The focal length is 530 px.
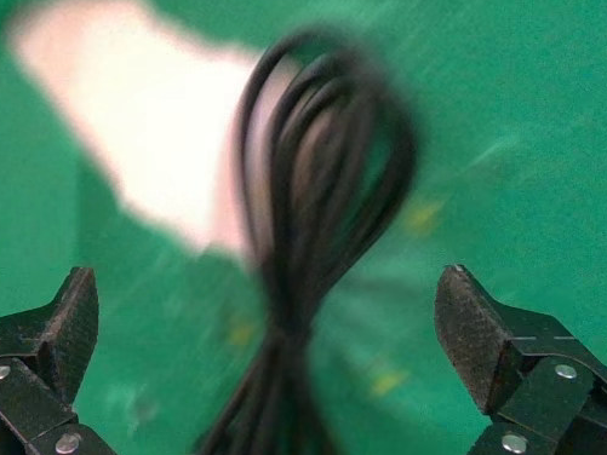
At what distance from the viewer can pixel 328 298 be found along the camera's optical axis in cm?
23.8

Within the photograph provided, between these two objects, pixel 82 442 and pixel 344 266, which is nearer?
pixel 82 442

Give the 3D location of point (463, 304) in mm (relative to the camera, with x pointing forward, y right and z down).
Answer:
(146, 42, 21)

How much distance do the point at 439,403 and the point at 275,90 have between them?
155mm

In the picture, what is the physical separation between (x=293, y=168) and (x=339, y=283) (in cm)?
5.5

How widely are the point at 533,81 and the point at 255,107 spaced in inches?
4.04

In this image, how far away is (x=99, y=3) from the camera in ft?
0.710

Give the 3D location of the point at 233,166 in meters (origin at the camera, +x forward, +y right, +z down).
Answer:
(0.226, -0.031, -0.026)

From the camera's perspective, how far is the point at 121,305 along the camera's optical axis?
25.5 centimetres

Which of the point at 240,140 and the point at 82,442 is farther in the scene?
the point at 240,140

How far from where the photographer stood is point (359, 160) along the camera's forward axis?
0.697 feet

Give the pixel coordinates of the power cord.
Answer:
(319, 223)

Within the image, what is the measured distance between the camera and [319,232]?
22.2cm

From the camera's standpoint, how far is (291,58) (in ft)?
0.693

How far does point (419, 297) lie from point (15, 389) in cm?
17.3

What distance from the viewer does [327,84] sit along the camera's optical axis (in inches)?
8.23

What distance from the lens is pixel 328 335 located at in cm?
24.3

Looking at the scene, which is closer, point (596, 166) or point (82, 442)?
point (82, 442)
